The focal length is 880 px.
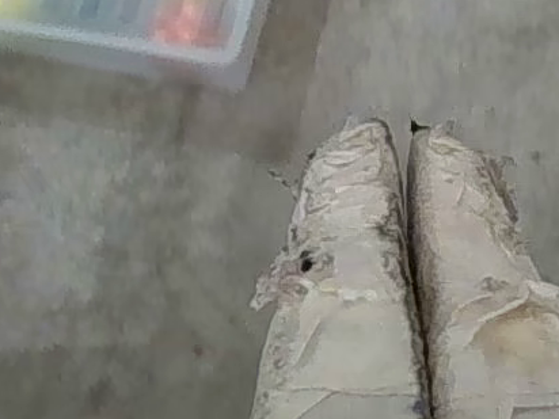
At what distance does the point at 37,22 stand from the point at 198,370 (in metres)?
0.301

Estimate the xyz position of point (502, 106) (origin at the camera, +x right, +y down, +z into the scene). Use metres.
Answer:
(0.176, -0.082, 0.681)

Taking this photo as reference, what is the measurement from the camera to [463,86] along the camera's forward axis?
69.1 centimetres

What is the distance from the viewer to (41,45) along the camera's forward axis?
0.710m

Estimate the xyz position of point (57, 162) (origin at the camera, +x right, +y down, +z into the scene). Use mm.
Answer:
(-181, -39, 721)

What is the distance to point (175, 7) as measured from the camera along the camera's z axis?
2.252 ft

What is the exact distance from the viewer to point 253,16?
68.0 cm

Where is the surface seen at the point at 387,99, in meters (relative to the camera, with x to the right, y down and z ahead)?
(0.086, -0.088, 0.696)

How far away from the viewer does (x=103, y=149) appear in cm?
71.8

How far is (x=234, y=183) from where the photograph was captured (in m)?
0.694

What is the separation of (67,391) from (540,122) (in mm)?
418

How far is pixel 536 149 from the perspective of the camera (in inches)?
26.26

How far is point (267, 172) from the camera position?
69.3cm

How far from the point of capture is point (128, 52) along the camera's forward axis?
673 millimetres

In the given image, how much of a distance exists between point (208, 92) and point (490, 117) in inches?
9.02
